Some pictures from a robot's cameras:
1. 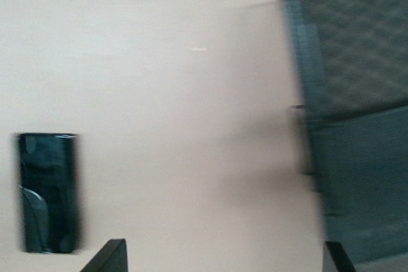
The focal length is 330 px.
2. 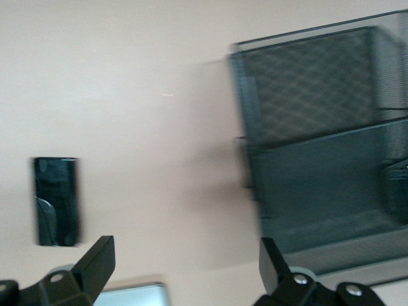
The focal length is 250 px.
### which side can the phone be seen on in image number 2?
Left

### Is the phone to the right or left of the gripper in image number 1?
Left

